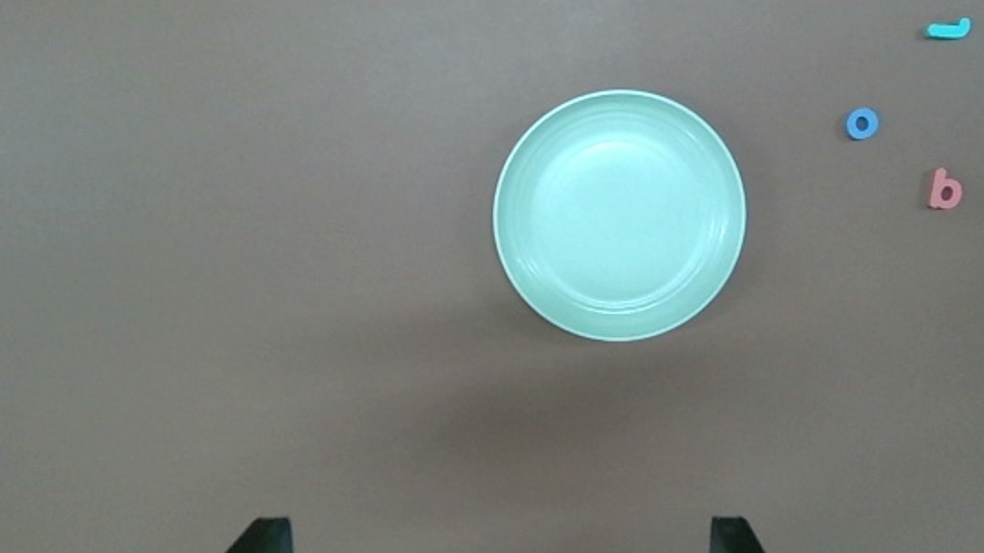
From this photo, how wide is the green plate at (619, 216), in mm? 198 millimetres.
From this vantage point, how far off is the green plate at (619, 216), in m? 0.574 metres.
